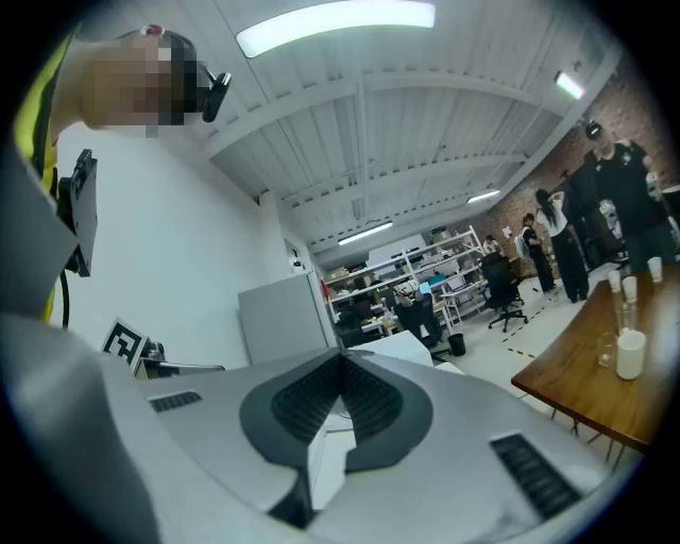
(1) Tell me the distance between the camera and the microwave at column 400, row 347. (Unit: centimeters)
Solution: 53 cm
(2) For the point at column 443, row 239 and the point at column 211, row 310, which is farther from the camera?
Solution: The point at column 443, row 239
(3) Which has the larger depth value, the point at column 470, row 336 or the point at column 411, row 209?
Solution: The point at column 411, row 209
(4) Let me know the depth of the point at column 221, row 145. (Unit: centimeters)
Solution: 99 cm
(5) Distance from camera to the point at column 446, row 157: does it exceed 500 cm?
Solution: No
